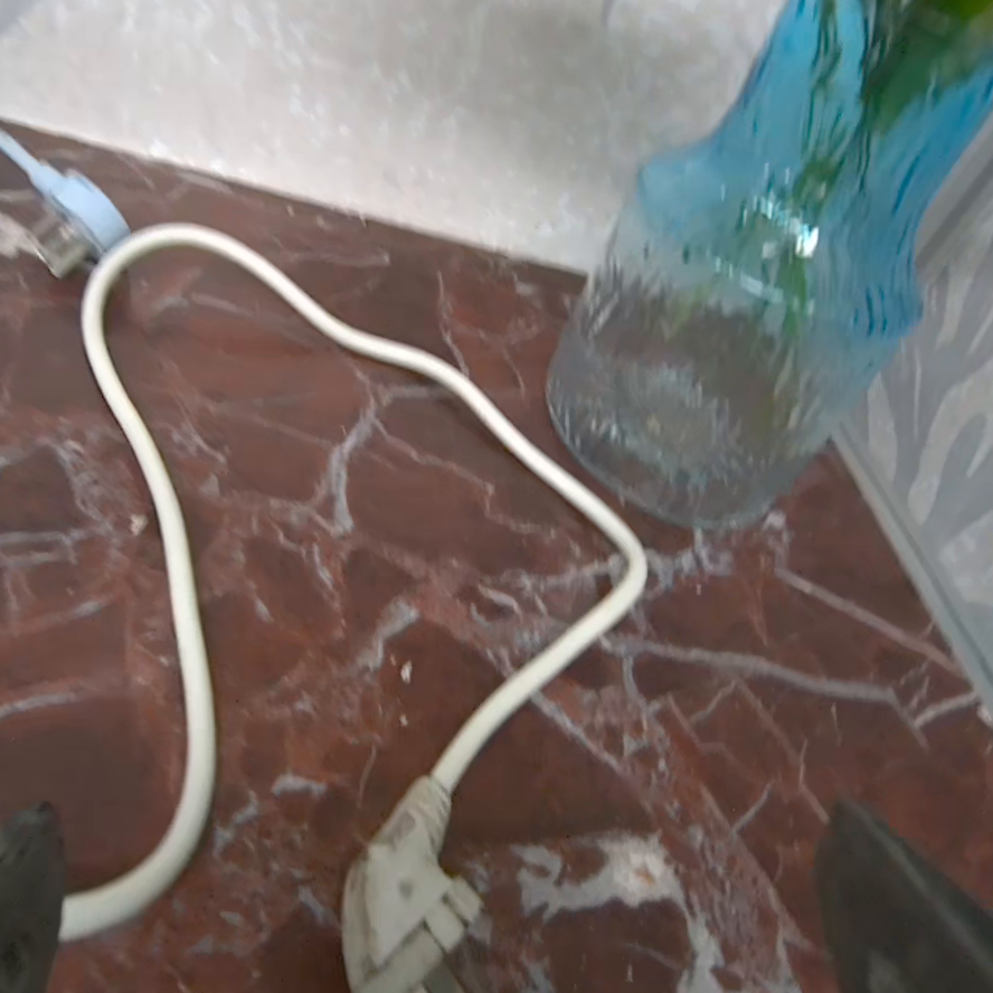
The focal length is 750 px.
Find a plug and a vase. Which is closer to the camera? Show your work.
Plug: pixel (410, 908), depth ≈ 17.6 cm
Vase: pixel (746, 311), depth ≈ 28.1 cm
Depths: 17.6 < 28.1
Closer to the camera: plug
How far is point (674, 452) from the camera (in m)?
0.321
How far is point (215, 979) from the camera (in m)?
0.179
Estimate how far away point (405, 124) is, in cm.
46.2
